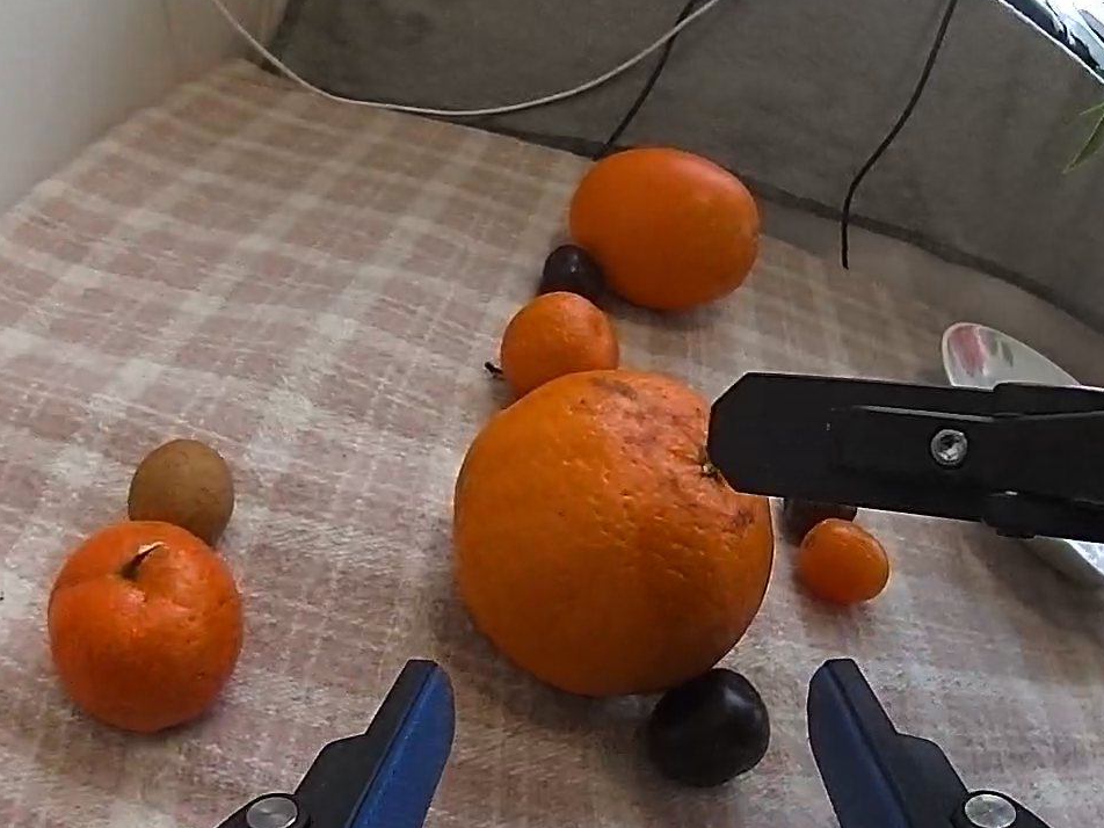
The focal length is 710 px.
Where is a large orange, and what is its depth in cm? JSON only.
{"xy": [612, 530], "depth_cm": 13.0}
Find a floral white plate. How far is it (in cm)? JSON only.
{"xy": [978, 362], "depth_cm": 32.9}
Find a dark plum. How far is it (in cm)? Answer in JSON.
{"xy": [707, 724], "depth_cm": 14.4}
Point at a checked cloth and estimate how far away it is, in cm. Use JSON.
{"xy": [183, 298], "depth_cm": 19.1}
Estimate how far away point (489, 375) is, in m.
0.221
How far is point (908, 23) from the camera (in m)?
0.313
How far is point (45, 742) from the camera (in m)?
0.099
